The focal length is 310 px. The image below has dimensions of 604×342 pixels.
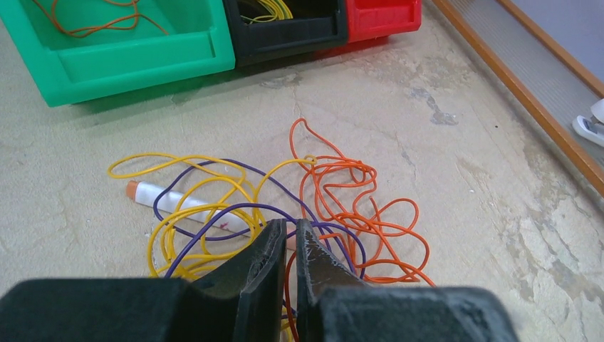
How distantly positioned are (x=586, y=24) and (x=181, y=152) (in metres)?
0.637

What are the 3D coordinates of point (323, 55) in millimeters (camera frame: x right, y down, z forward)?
(18, -124, 320)

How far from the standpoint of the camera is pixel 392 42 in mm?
376

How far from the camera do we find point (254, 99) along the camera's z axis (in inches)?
10.06

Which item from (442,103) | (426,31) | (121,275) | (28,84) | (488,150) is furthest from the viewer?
(426,31)

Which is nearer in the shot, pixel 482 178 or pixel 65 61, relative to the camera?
pixel 65 61

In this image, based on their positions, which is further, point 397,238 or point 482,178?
point 482,178

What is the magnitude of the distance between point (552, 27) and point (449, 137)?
0.382m

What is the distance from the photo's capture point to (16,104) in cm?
19.6

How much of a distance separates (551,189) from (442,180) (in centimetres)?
12.6

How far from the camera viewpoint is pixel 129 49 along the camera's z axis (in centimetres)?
18.8

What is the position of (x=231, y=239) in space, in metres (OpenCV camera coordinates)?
(-0.044, 0.039, 0.179)

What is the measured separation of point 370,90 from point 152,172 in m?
0.213

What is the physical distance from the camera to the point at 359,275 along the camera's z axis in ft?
0.628

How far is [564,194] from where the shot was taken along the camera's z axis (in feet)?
0.967

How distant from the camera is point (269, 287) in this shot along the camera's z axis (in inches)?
3.45

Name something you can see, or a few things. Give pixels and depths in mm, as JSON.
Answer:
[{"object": "white tube", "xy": [171, 203], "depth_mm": 182}]

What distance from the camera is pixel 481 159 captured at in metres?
0.290
